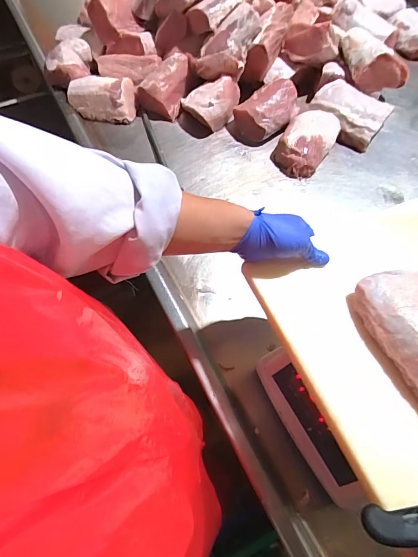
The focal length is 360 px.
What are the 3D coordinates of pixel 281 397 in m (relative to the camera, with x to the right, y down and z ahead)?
(0.106, 0.178, 0.546)

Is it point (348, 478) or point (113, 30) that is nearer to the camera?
point (348, 478)

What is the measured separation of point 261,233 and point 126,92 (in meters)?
0.68

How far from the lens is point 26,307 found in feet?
0.71

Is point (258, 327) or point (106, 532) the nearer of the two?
point (106, 532)

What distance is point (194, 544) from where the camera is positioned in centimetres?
29.8

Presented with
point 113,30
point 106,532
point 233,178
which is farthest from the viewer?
point 113,30

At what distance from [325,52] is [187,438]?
39.16 inches

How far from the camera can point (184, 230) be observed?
0.42 metres

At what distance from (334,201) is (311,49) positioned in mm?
429

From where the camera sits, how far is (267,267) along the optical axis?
49.5 centimetres

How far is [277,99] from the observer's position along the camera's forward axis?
0.90 meters

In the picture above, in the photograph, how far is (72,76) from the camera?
2.934 ft

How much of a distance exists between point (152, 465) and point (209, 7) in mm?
1029

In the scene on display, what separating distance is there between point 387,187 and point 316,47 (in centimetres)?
40.8

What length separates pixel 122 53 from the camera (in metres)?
0.92

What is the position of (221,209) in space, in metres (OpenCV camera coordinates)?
(0.013, -0.081, 0.433)

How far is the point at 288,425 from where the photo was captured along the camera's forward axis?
21.01 inches

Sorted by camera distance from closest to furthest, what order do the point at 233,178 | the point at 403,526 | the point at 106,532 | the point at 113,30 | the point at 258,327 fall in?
the point at 106,532 → the point at 403,526 → the point at 258,327 → the point at 233,178 → the point at 113,30

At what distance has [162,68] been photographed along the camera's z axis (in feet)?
2.95

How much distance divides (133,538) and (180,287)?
0.49 m

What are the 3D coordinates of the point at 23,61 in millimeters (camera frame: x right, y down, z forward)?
(-1148, -1337, 2193)

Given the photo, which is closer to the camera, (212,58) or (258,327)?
(258,327)
